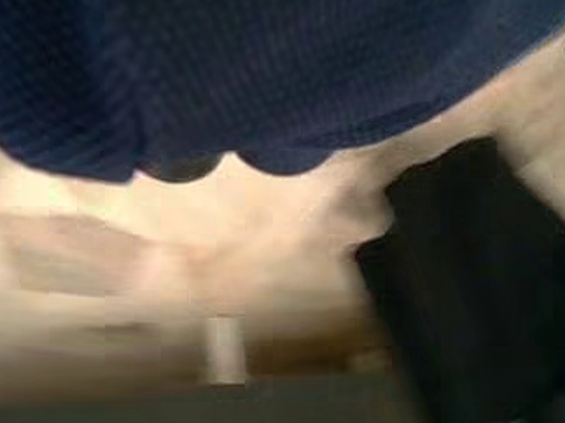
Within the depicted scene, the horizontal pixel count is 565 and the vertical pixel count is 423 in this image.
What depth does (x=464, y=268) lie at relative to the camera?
944mm

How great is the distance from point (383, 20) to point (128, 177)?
1.35 inches

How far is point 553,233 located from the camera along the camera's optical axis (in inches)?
36.39

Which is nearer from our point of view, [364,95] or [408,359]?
[364,95]

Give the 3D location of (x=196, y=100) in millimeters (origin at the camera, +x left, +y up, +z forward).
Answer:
(9, 12, 73)

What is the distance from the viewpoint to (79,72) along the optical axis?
7.0 cm

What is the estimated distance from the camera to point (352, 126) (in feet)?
0.329

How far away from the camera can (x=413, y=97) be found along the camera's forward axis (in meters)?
0.093

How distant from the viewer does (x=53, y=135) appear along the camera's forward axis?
7.5 centimetres

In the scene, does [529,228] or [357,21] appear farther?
[529,228]

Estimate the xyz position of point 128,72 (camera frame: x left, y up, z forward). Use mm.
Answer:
(15, 14, 68)

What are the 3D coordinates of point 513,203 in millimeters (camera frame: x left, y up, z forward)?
(-309, 11, 969)

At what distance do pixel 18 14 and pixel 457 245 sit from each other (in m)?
0.936

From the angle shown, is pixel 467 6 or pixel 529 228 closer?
pixel 467 6

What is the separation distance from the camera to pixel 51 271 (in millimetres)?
1334

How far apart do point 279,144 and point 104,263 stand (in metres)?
1.313

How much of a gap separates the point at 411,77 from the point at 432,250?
0.920m

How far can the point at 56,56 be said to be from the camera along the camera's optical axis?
7.0 cm

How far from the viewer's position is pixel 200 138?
0.077m

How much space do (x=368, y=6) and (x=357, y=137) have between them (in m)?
0.038
